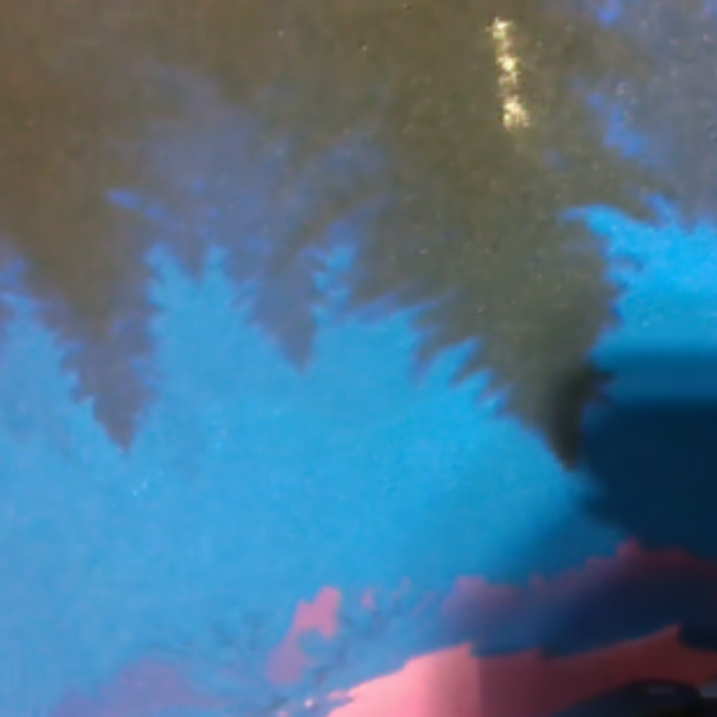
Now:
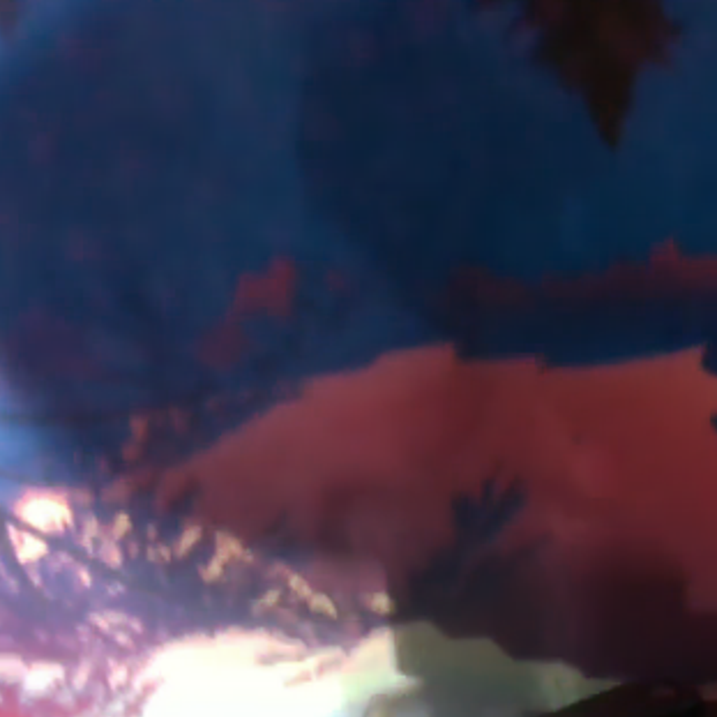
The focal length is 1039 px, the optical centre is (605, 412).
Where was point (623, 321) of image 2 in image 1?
[605, 611]
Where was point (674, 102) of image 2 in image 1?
[615, 435]
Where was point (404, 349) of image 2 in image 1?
[429, 653]
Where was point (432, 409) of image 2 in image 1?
[457, 701]
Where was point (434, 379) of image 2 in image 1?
[456, 675]
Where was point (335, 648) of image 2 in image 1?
out of view
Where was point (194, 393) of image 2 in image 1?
[270, 706]
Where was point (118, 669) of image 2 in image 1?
out of view
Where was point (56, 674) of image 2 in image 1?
out of view
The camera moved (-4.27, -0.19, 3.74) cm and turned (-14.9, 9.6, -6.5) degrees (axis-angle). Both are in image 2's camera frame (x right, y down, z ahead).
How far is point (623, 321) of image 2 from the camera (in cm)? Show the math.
Same point in image 1: (605, 611)
Lens distortion: small
Corrected for the turn = (605, 611) rotated by (14.9, -9.6, 6.5) degrees = (423, 328)
Disparity in x = 423 - 623 = -200 px
Pixels from centre = 423 - 605 = -182 px
Depth = (focal length × move right - pixels from centre × move ahead) / disparity = (1039 × (-4.27) - (-182) × 3.74) / (-200) = (-4436.53 - (-680.68)) / (-200) = -3755.85 / (-200) = 18.8 cm
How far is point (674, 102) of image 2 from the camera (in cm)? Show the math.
Same point in image 1: (615, 435)
Lens distortion: small
Corrected for the turn = (615, 435) rotated by (14.9, -9.6, 6.5) degrees = (450, 149)
Disparity in x = 450 - 674 = -224 px
Pixels from centre = 450 - 605 = -155 px
Depth = (focal length × move right - pixels from centre × move ahead) / disparity = (1039 × (-4.27) - (-155) × 3.74) / (-224) = (-4436.53 - (-579.7)) / (-224) = -3856.83 / (-224) = 17.2 cm
